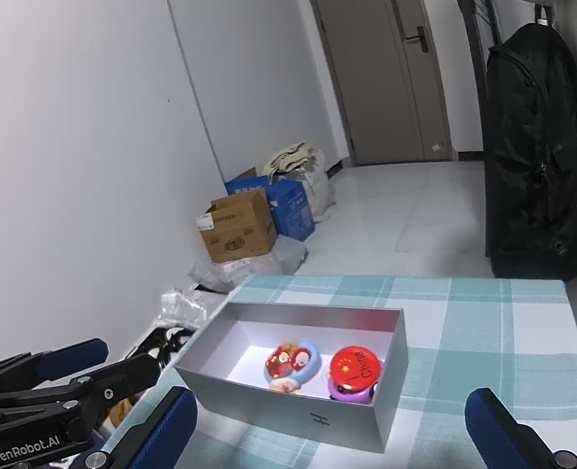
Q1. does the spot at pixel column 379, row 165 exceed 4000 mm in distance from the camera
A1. no

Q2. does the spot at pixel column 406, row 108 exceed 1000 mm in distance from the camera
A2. yes

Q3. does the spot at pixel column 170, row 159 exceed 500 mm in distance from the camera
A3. yes

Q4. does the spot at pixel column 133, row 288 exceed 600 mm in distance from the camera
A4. yes

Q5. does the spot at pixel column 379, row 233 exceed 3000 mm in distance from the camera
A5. no

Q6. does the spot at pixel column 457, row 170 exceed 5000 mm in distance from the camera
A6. no

